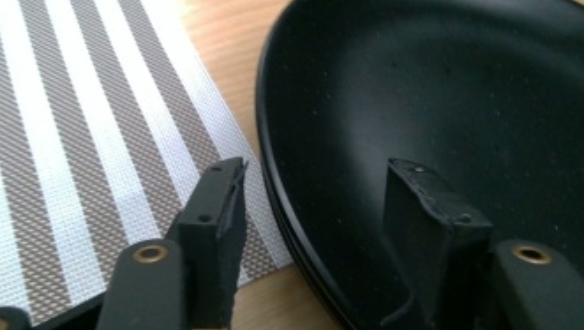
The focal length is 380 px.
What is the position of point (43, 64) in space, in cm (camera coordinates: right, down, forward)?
(-11.4, -4.6, 17.1)

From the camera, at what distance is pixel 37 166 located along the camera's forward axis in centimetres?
14.5

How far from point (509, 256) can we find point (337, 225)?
6.3 cm

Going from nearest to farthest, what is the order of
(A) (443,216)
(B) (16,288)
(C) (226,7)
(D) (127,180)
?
(A) (443,216) < (B) (16,288) < (D) (127,180) < (C) (226,7)

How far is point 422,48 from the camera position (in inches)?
7.80

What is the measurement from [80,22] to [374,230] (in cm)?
17.4

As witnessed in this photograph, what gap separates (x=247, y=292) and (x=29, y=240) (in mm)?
79

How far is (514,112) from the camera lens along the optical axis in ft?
0.645

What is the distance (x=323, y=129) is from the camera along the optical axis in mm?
161

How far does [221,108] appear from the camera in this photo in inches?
7.03

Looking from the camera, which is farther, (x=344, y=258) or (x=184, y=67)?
(x=184, y=67)

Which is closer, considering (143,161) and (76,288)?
(76,288)

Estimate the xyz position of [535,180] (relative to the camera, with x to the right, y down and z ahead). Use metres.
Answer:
(0.113, 0.007, 0.180)

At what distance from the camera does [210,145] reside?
0.547ft

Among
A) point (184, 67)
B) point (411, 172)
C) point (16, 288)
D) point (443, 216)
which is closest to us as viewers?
point (443, 216)

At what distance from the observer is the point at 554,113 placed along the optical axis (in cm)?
19.8

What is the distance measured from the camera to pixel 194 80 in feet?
0.605

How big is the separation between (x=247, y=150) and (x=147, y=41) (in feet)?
0.265

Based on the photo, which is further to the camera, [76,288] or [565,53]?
[565,53]

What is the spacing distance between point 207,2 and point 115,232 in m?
0.142

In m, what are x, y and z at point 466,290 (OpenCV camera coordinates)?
(0.034, 0.024, 0.074)

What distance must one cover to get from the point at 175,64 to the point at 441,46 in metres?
0.137

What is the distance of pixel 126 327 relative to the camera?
53 millimetres
